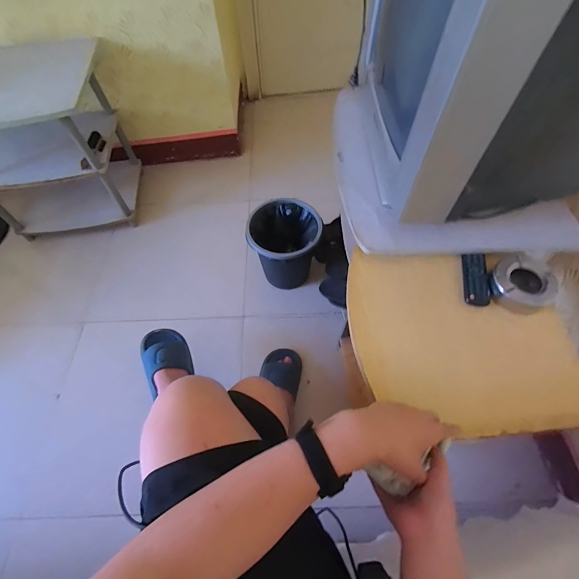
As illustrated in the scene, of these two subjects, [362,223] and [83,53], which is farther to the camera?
[83,53]

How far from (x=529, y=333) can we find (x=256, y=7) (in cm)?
188.3

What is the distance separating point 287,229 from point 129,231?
2.340 ft

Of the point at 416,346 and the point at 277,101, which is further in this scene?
the point at 277,101

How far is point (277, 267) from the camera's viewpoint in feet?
3.887

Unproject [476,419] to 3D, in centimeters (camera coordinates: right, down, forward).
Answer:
(29.9, 20.8, 51.9)

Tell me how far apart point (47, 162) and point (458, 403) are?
1.409 metres

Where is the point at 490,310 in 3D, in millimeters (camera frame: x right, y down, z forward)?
(379, 39, 612)

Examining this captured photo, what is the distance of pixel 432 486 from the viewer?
1.261 ft

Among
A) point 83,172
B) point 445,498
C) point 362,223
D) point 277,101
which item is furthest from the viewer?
point 277,101

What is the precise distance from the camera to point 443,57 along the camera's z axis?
42.7 centimetres

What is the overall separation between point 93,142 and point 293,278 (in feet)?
2.902

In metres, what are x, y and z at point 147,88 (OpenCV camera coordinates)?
(-0.583, -0.822, 1.327)

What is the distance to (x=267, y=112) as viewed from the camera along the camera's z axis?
5.972 ft

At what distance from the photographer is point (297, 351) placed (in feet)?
3.542

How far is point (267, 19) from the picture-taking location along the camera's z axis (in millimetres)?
1648

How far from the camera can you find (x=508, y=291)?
592mm

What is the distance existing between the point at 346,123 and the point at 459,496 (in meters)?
1.115

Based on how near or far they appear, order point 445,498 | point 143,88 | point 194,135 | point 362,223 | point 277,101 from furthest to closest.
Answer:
point 277,101, point 194,135, point 143,88, point 362,223, point 445,498

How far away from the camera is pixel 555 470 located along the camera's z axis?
88.4cm

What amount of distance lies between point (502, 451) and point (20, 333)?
1.703 metres

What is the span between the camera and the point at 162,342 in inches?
35.66

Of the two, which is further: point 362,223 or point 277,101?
point 277,101
